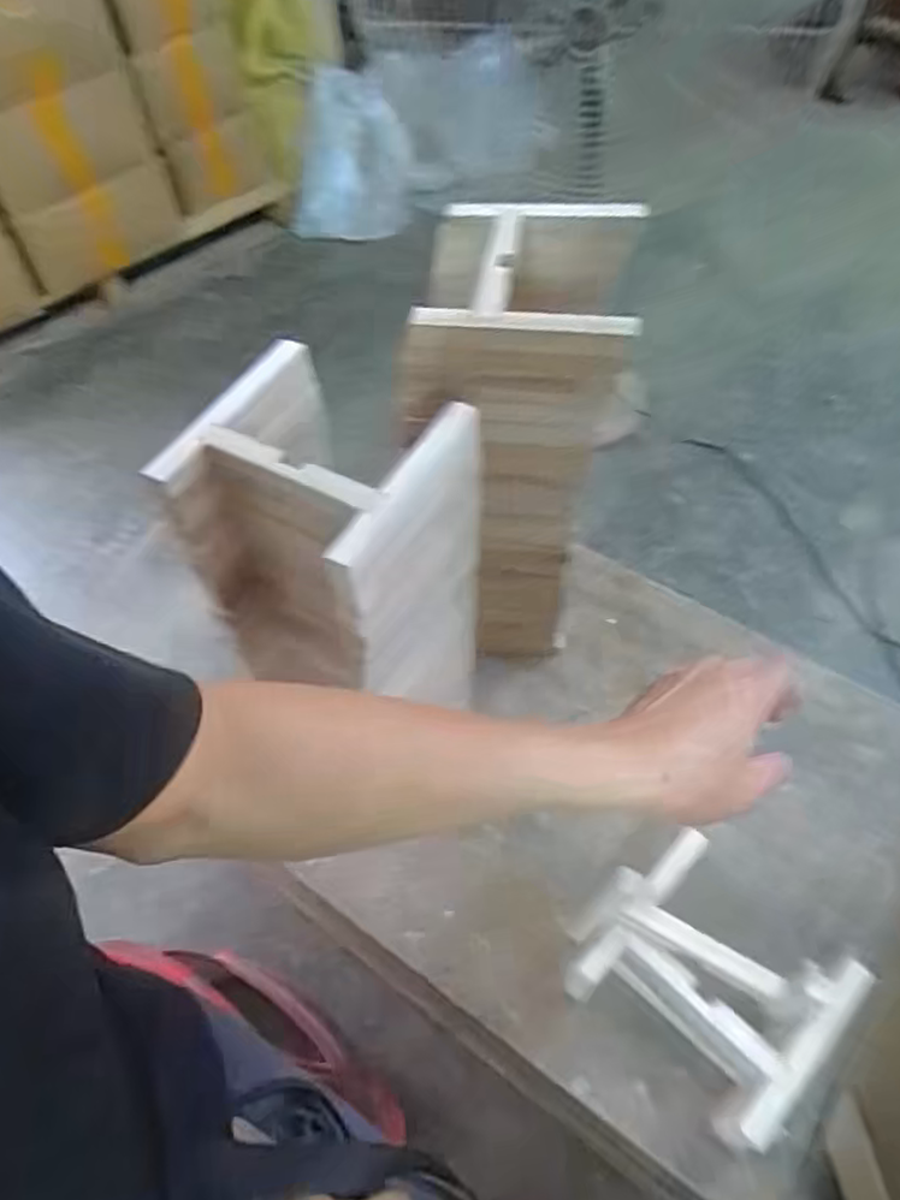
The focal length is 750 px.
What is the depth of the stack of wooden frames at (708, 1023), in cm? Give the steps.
Endpoints: (596, 894), (819, 1074)
Physical size ≈ 22.7 cm
Apparent size = √((819 − 596)² + (1074 − 894)²) = 287 px
Depth = focal length × physical size ÷ apparent size = 750 × 22.7 ÷ 287 = 59.3 cm
